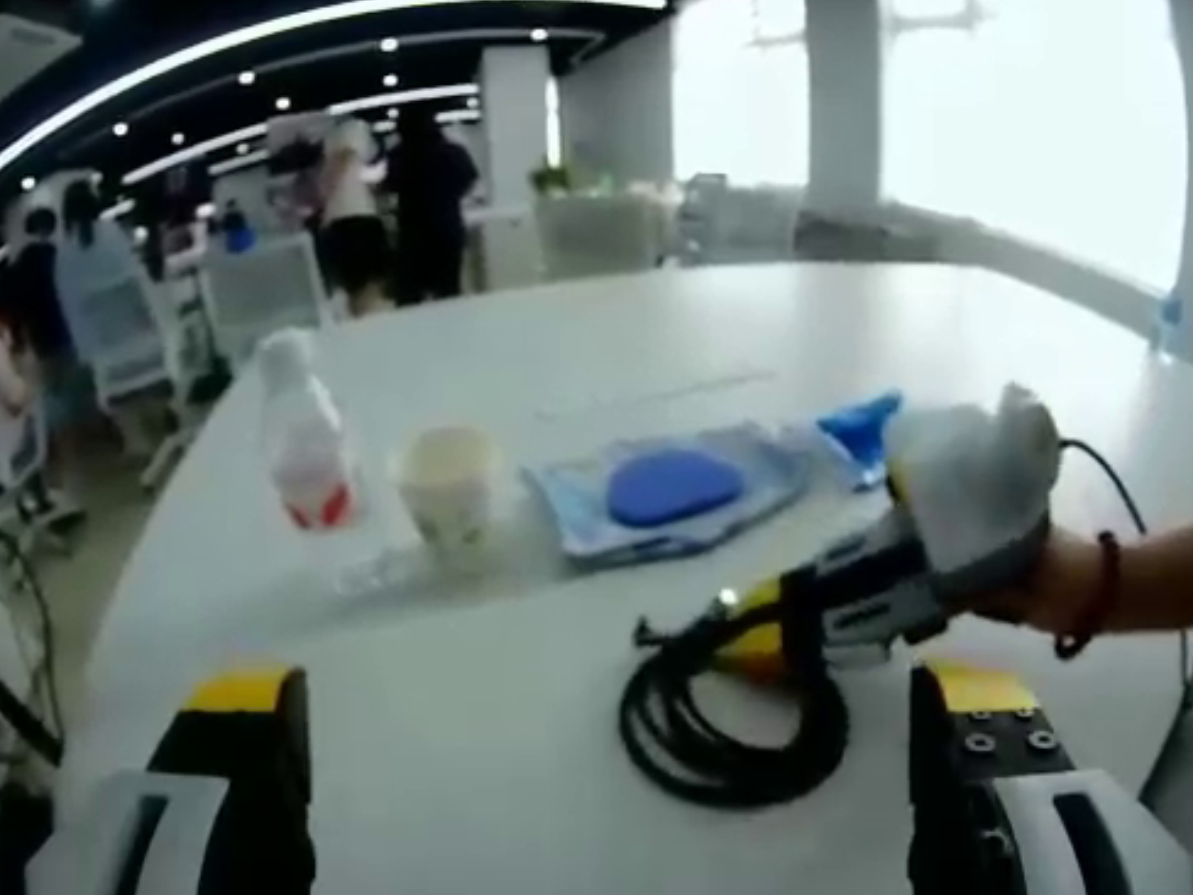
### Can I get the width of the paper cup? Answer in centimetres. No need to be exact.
6

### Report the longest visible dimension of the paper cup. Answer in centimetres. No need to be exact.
9

